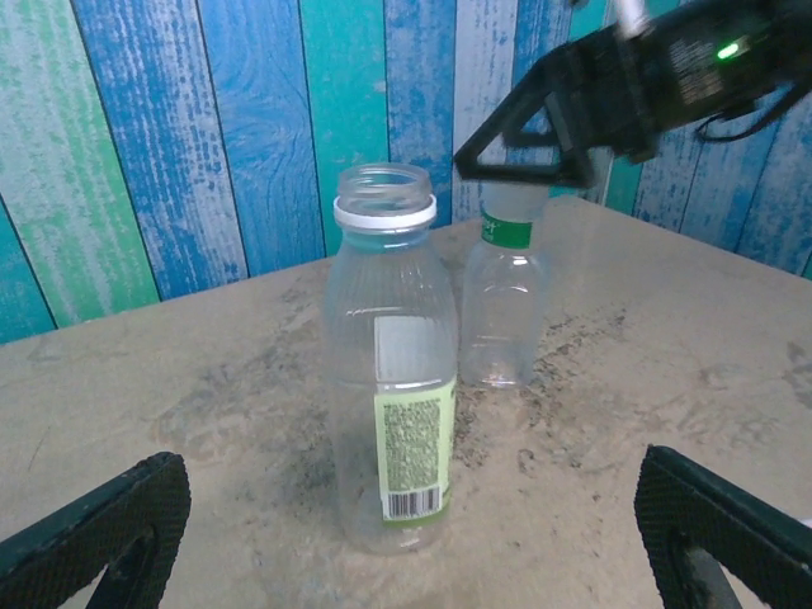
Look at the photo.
- How much more must the gripper move forward for its fingers to be level with the bottle at pixel (x=390, y=339)?
A) 3.9 inches B) 2.0 inches
- A
- What's the horizontal offset of the bottle at pixel (x=390, y=339) from the tool tip in this view?
- 0.3 inches to the left
